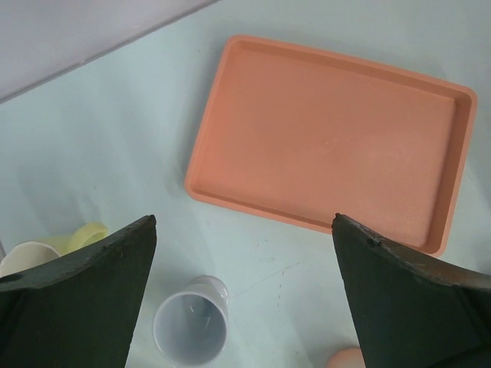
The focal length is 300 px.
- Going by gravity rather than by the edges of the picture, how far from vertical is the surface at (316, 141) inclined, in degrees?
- approximately 89 deg
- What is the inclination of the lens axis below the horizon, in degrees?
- approximately 87 deg
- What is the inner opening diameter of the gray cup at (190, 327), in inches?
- approximately 3.0 inches
